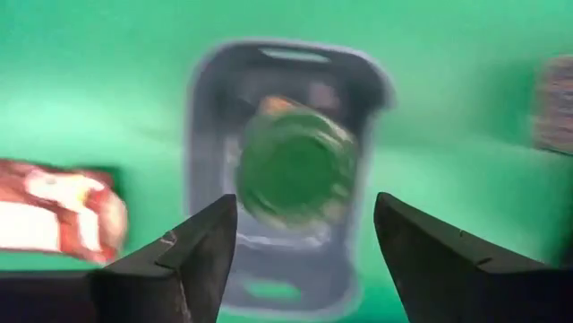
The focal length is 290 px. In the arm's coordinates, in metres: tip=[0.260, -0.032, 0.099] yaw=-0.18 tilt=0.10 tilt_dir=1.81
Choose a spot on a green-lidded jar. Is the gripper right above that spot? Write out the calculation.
Green-lidded jar: pixel (291, 170)
Going straight down, the gripper lands at: (312, 209)
Error right in the picture ≈ -0.009 m
Error up in the picture ≈ 0.016 m
Picture right, in the arm's axes = (cos(yaw), sin(yaw)) = (cos(-0.18), sin(-0.18)) = (0.984, -0.179)
Picture up, in the arm's axes = (-sin(yaw), cos(yaw)) = (0.179, 0.984)
Move = error right × picture right + error up × picture up = -0.009 × (0.984, -0.179) + 0.016 × (0.179, 0.984) = (-0.006, 0.017) m
Target = tip + move = (0.260, -0.032) + (-0.006, 0.017) = (0.254, -0.015) m
Distance to move = √((-0.006)² + 0.017²) = 0.018 m
Lined up (within 0.02 m)? 0.018 < 0.02, so yes
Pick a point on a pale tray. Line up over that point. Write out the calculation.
Pale tray: pixel (208, 135)
Going straight down, the gripper lands at: (312, 209)
Error right in the picture ≈ -0.059 m
Error up in the picture ≈ 0.016 m
Picture right, in the arm's axes = (cos(yaw), sin(yaw)) = (cos(-0.18), sin(-0.18)) = (0.984, -0.179)
Picture up, in the arm's axes = (-sin(yaw), cos(yaw)) = (0.179, 0.984)
Move = error right × picture right + error up × picture up = -0.059 × (0.984, -0.179) + 0.016 × (0.179, 0.984) = (-0.055, 0.026) m
Target = tip + move = (0.260, -0.032) + (-0.055, 0.026) = (0.205, -0.006) m
Distance to move = √((-0.055)² + 0.026²) = 0.061 m
Already lined up (within 0.02 m)? 0.061 ≥ 0.02, so no
